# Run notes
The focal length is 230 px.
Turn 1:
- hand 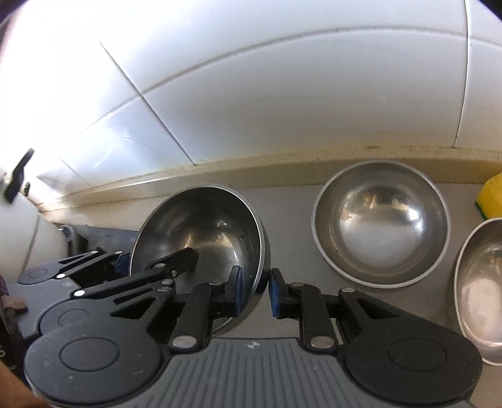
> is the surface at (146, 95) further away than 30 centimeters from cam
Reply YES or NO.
NO.
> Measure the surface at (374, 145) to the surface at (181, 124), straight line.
21.0 centimeters.
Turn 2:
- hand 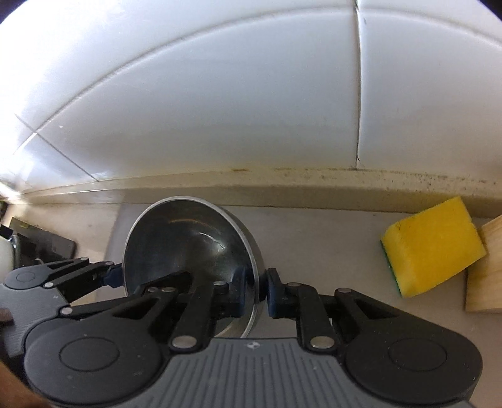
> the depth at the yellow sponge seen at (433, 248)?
12.3 centimeters.
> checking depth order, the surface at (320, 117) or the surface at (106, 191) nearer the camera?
The surface at (320, 117).
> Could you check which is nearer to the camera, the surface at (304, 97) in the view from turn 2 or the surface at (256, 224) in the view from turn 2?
The surface at (304, 97) in the view from turn 2.
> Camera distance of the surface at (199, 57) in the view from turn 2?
10.6 centimeters.
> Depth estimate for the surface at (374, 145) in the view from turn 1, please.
20.9 centimeters.
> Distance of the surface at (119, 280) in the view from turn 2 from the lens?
15.0 centimeters.
